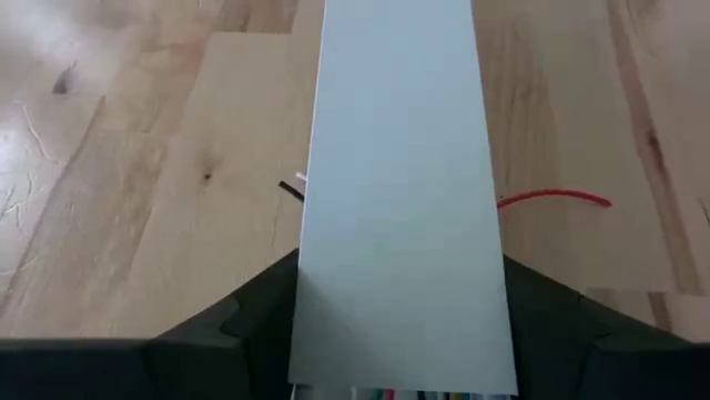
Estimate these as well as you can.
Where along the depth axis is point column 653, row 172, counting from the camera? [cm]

14.7 cm

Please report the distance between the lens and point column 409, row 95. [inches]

4.2 in

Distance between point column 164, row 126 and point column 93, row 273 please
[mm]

69 mm

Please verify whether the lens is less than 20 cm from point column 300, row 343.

yes

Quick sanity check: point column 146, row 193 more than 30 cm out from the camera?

no

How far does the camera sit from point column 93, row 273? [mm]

140 mm

